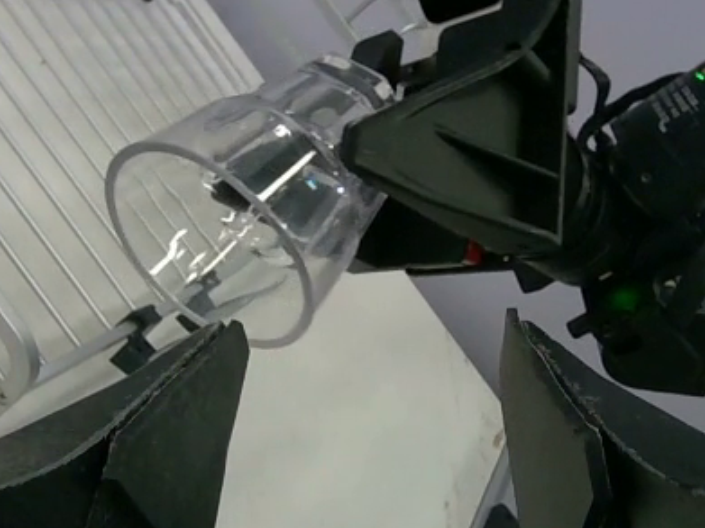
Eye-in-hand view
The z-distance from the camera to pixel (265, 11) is 32.6 inches.
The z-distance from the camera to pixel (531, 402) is 4.7 inches.
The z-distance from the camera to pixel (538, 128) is 9.2 inches.
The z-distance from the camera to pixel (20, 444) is 3.5 inches.
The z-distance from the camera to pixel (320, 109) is 7.4 inches.
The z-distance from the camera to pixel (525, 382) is 5.0 inches.
